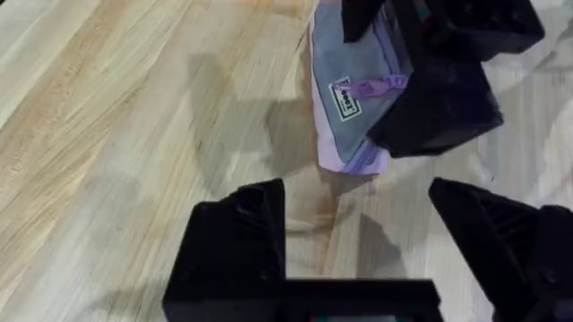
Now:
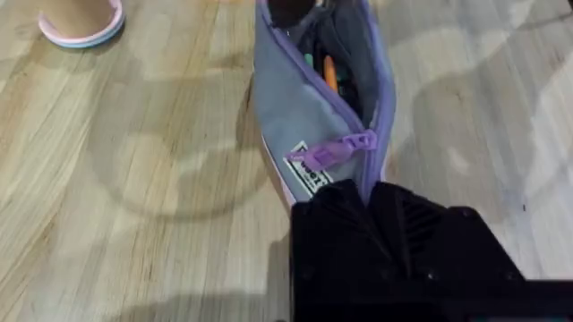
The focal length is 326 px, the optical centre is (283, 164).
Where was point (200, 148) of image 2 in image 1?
[254, 70]
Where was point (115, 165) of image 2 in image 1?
[187, 66]
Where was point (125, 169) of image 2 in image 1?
[194, 70]
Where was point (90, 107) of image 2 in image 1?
[175, 19]
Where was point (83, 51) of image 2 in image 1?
out of view
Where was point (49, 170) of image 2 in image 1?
[138, 56]
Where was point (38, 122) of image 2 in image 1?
[134, 19]
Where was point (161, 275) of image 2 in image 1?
[207, 149]
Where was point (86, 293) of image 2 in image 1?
[151, 147]
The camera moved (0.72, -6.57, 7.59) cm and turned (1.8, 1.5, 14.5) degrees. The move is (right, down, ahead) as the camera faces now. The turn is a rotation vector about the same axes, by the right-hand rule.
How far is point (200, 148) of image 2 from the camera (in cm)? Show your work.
Same point in image 1: (254, 70)
Lens distortion: small
Corrected for the turn = (254, 70) rotated by (-1.8, -1.5, -14.5) degrees = (224, 92)
Disparity in y = 92 − 148 = -56 px
Pixels from centre = 92 − 164 = -72 px
Depth = (focal length × move down − pixels from centre × move ahead) ÷ disparity = (326 × (-6.57) − (-72) × 7.59) ÷ (-56) = (-2141.82 − (-546.48)) ÷ (-56) = -1595.34 ÷ (-56) = 28.5 cm
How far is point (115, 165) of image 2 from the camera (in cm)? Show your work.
Same point in image 1: (187, 66)
Lens distortion: small
Corrected for the turn = (187, 66) rotated by (-1.8, -1.5, -14.5) degrees = (158, 104)
Disparity in y = 104 − 165 = -61 px
Pixels from centre = 104 − 164 = -60 px
Depth = (focal length × move down − pixels from centre × move ahead) ÷ disparity = (326 × (-6.57) − (-60) × 7.59) ÷ (-61) = (-2141.82 − (-455.4)) ÷ (-61) = -1686.42 ÷ (-61) = 27.6 cm
